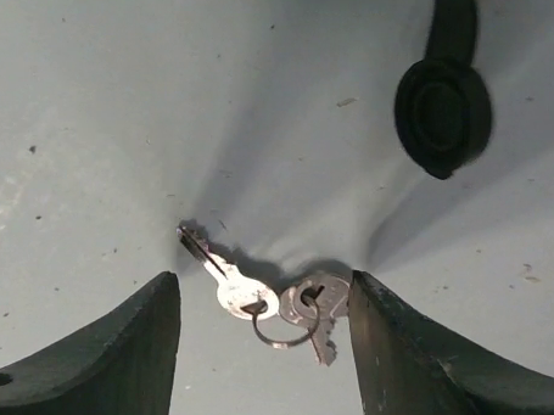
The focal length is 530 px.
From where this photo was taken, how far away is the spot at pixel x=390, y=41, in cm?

11.4 cm.

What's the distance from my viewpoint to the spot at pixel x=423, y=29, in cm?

11.3 cm.

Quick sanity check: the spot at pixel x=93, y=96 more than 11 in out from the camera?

No.

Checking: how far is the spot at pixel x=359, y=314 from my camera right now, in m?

0.130 m.

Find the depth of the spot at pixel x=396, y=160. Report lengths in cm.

13.1 cm.

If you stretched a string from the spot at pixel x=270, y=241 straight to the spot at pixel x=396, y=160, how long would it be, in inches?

1.6 in.

